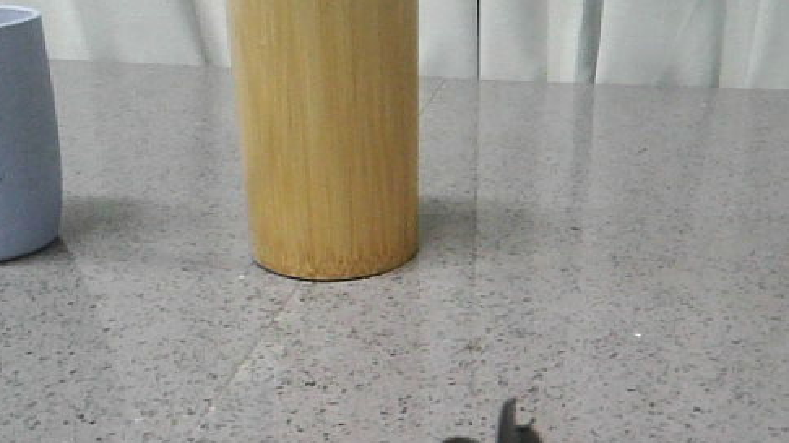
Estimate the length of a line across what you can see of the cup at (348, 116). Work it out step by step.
Physical size ≈ 7.5 cm
Endpoints: (239, 118), (416, 116)
Apparent size = √((416 − 239)² + (118 − 116)²) = 177 px
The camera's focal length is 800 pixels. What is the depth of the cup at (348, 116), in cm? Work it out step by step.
Depth = focal length × physical size ÷ apparent size = 800 × 7.5 ÷ 177 = 33.9 cm
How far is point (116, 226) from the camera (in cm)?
41.5
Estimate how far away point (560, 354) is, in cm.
30.7
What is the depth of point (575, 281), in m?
0.37
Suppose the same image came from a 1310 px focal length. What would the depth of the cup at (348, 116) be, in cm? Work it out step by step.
Depth = focal length × physical size ÷ apparent size = 1310 × 7.5 ÷ 177 = 55.5 cm
